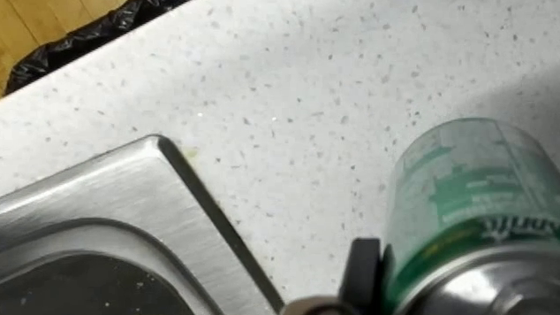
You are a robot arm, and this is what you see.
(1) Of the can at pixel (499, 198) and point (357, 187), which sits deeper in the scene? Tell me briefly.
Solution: Looks like point (357, 187).
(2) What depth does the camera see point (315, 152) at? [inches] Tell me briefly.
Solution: Around 11.6 inches.
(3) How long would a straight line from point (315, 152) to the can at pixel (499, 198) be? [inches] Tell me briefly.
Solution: Just about 6.6 inches.
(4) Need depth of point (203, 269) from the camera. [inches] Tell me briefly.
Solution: Depth: 12.8 inches.
